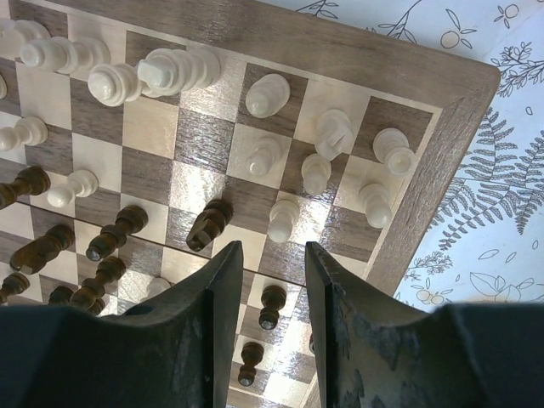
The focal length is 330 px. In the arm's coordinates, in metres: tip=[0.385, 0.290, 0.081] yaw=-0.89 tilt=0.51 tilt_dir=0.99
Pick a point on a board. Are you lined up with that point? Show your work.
Board: pixel (163, 155)
Going straight down, the gripper lands at: (278, 232)
Offset right in the picture ≈ -0.068 m
Offset up in the picture ≈ 0.032 m
Picture right, in the arm's axes = (cos(yaw), sin(yaw)) = (cos(-0.89), sin(-0.89)) = (0.629, -0.777)
Picture up, in the arm's axes = (-sin(yaw), cos(yaw)) = (0.777, 0.629)
Move = offset right × picture right + offset up × picture up = -0.068 × (0.629, -0.777) + 0.032 × (0.777, 0.629) = (-0.018, 0.073) m
Goal = tip + move = (0.385, 0.290) + (-0.018, 0.073) = (0.367, 0.363) m
Length of the move = √((-0.018)² + 0.073²) = 0.075 m
Lined up (within 0.02 m)? 0.075 ≥ 0.02, so no
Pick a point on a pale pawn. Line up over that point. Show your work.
Pale pawn: pixel (82, 183)
Going straight down, the gripper lands at: (278, 232)
Offset right in the picture ≈ -0.116 m
Offset up in the picture ≈ 0.017 m
Picture right, in the arm's axes = (cos(yaw), sin(yaw)) = (cos(-0.89), sin(-0.89)) = (0.629, -0.777)
Picture up, in the arm's axes = (-sin(yaw), cos(yaw)) = (0.777, 0.629)
Move = offset right × picture right + offset up × picture up = -0.116 × (0.629, -0.777) + 0.017 × (0.777, 0.629) = (-0.060, 0.101) m
Goal = tip + move = (0.385, 0.290) + (-0.060, 0.101) = (0.325, 0.391) m
Length of the move = √((-0.060)² + 0.101²) = 0.117 m
Lined up before the move (within 0.02 m)? 0.117 ≥ 0.02, so no
